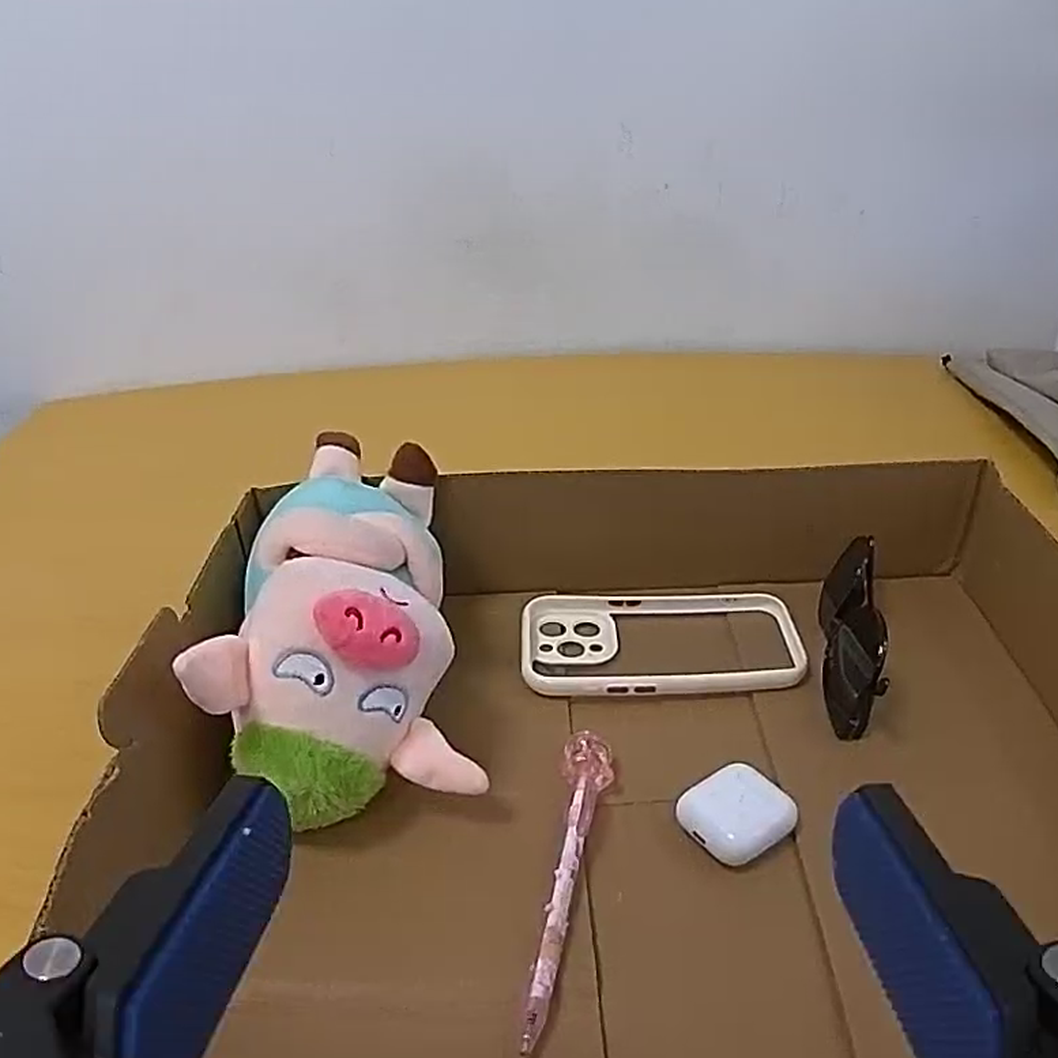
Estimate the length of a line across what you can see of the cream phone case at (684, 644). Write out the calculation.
Physical size: about 15.9 cm
Endpoints: (520, 647), (803, 643)
Size in pixels = sqrt((803 - 520)^2 + (647 - 643)^2) = 283 px
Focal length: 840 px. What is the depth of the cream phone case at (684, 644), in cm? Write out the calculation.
Distance = focal length * physical size / size in pixels = 840 * 15.9 / 283 = 47.2 cm
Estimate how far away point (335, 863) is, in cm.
33.5
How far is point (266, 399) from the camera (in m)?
0.837
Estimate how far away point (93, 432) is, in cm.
78.9
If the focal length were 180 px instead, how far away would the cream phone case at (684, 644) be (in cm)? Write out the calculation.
Distance = focal length * physical size / size in pixels = 180 * 15.9 / 283 = 10.1 cm
